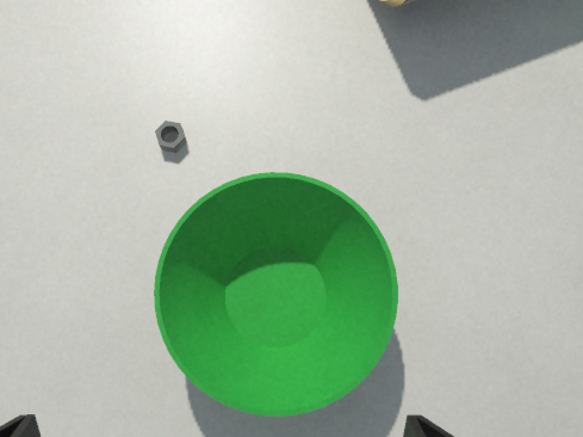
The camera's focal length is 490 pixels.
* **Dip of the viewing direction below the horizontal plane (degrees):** 76
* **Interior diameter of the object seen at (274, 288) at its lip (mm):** 91
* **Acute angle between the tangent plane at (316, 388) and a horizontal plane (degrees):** 60
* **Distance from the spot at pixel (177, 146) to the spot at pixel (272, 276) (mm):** 77
